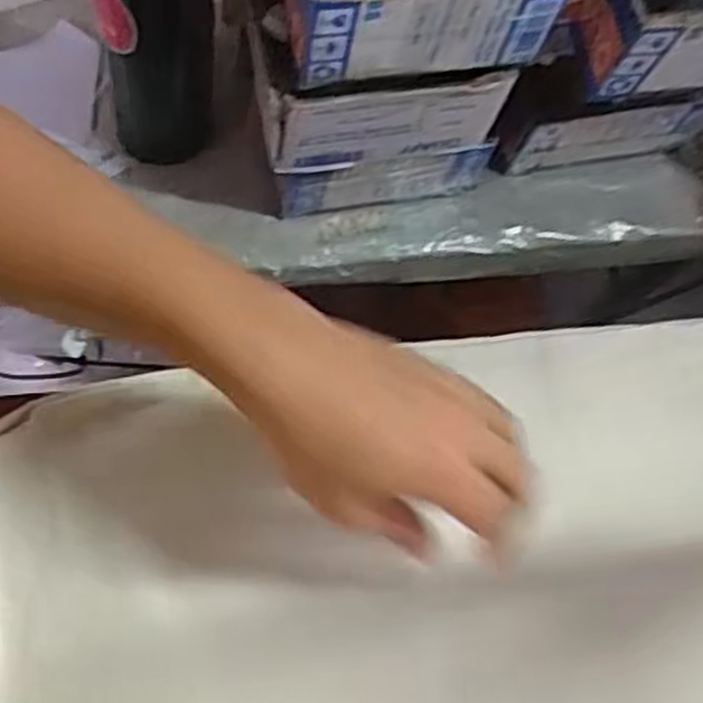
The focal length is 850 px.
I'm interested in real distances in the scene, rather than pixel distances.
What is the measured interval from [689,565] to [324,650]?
202mm

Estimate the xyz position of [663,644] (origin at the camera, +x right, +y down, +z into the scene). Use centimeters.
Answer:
(15.6, 15.3, 47.9)

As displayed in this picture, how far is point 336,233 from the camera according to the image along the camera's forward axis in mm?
689

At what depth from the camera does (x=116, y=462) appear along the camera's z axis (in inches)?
18.17

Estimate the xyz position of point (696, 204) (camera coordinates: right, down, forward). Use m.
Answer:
(0.266, -0.117, 0.745)

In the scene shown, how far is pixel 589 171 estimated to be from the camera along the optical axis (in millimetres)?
744

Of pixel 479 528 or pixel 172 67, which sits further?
pixel 172 67

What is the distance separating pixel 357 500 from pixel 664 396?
23.0 centimetres

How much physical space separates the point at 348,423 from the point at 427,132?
11.99 inches

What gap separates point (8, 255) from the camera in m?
0.335

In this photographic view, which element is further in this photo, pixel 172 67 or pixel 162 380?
pixel 172 67

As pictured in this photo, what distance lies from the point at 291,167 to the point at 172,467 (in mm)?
244

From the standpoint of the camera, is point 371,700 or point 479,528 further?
point 371,700

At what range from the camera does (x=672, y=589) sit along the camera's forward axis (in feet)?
1.613

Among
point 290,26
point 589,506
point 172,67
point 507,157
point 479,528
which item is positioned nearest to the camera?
point 479,528

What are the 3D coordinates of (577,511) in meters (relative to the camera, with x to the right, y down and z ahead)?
(0.119, 0.088, 0.498)

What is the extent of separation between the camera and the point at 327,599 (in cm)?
46.3

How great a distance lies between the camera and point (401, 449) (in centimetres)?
37.2

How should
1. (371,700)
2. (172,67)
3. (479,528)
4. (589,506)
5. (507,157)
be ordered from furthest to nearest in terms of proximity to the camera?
1. (507,157)
2. (172,67)
3. (589,506)
4. (371,700)
5. (479,528)

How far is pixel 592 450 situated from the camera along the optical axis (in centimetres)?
50.8

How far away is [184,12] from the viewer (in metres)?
0.591

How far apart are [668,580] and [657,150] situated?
1.296 feet

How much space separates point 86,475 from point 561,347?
281 mm
